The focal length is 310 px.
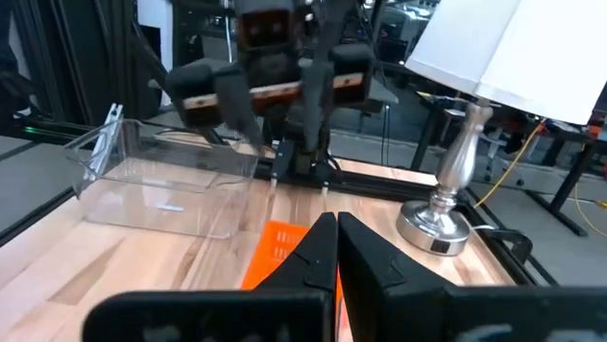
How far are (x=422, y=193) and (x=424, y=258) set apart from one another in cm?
22.5

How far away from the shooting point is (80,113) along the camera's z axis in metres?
2.379

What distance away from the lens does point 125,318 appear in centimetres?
3.5

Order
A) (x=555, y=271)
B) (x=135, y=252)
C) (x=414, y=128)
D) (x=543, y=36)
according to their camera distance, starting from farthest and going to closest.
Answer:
(x=414, y=128), (x=555, y=271), (x=135, y=252), (x=543, y=36)

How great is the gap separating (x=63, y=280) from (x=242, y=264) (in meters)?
0.204

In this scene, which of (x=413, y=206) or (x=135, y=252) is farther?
(x=413, y=206)

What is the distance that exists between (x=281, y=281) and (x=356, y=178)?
664mm

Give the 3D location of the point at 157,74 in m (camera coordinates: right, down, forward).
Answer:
(-0.273, -0.180, 0.582)

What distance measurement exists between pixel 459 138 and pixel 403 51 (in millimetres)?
3185

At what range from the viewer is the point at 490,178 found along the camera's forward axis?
329.0 centimetres

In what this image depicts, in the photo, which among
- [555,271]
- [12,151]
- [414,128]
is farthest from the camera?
[414,128]

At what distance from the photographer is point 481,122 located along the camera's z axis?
0.476m

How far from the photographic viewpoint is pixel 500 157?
343.9 cm

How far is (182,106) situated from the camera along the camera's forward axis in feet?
0.967

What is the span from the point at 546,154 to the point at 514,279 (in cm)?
427.1

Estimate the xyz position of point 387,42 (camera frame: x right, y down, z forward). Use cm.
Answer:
(89.9, -137.0, 328.5)

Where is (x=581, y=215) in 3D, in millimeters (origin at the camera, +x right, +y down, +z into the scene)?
(2581, 415, 2799)

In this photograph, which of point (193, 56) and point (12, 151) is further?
point (193, 56)

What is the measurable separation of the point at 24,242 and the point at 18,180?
2.108 meters

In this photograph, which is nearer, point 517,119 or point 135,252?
point 135,252

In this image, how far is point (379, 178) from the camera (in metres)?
0.732

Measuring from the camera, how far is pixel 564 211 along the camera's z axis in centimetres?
282.6

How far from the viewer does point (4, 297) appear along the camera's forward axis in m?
0.331
